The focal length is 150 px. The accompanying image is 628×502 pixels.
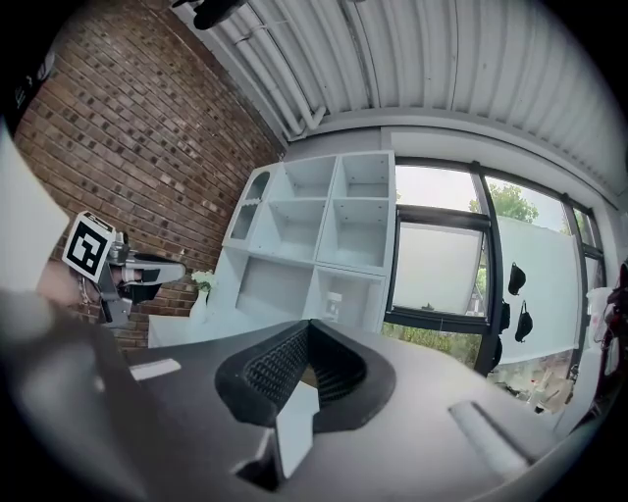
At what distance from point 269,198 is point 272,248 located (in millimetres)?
320

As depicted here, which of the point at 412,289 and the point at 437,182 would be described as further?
the point at 437,182

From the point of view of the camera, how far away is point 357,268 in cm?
53.8

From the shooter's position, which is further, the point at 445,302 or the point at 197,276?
the point at 445,302

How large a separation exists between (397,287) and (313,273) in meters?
0.776

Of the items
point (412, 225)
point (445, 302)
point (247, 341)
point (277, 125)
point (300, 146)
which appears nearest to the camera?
point (247, 341)

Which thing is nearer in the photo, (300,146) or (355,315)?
(355,315)

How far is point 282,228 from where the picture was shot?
3.319 feet

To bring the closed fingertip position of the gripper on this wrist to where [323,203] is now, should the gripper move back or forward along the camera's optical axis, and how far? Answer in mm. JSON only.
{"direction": "forward", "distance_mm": 619}

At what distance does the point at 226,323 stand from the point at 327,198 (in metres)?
0.986

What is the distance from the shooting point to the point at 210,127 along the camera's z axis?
0.730 meters

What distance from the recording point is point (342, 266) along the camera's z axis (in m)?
0.563

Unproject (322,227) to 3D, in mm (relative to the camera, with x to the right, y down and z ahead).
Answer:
(40, -93, 648)

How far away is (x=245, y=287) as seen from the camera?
1.102 metres

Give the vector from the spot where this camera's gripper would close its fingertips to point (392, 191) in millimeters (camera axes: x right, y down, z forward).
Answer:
(352, -302, 467)

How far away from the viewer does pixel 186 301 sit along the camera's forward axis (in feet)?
2.603

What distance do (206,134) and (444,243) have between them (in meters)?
1.974

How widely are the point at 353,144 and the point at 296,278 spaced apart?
4.236ft

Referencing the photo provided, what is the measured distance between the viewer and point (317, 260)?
0.614 metres

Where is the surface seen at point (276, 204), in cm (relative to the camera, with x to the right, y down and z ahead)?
(-22.5, -27.0, 86.0)

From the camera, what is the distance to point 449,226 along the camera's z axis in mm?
959

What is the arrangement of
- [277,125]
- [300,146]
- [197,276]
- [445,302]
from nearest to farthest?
[197,276] → [445,302] → [277,125] → [300,146]

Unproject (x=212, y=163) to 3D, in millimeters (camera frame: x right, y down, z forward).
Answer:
(-706, -601, 831)

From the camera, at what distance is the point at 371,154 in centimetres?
67.2

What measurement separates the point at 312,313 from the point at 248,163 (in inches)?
49.59

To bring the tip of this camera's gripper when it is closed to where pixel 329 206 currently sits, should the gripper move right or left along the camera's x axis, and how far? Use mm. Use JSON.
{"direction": "right", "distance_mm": 81}

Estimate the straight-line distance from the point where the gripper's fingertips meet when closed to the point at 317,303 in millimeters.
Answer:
551
